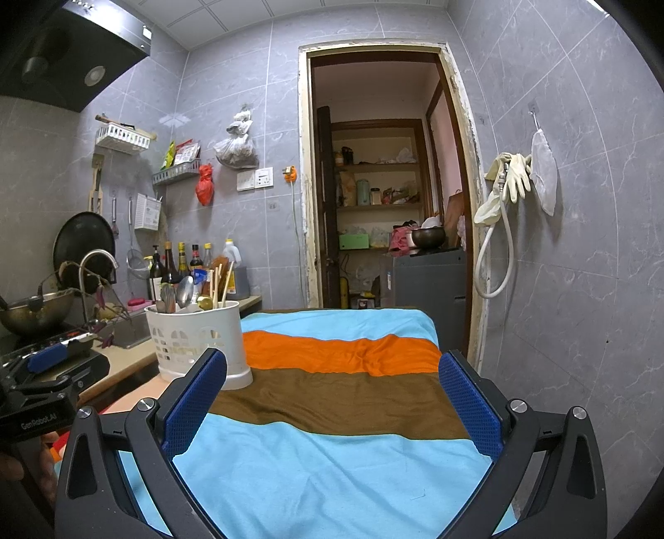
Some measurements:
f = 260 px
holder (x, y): (199, 342)
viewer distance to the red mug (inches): Not in the image
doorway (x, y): (382, 207)
